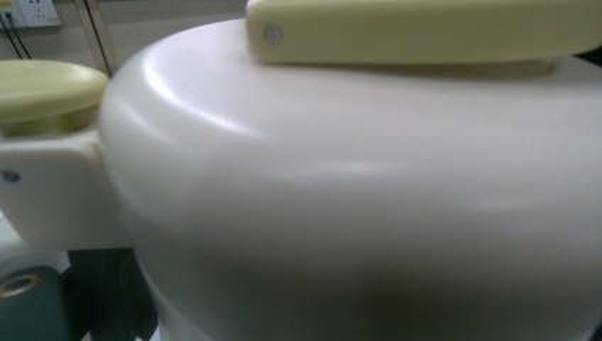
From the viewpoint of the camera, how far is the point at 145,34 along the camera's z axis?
1.168 metres

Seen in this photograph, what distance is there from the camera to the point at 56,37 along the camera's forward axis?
0.999 m

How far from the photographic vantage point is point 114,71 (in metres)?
1.162

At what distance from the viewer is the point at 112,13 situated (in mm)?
1076

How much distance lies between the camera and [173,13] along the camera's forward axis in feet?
3.896

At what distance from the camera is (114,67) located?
115.4cm

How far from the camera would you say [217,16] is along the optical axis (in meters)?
1.281

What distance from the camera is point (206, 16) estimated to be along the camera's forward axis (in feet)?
4.122

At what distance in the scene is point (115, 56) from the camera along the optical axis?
114.0cm
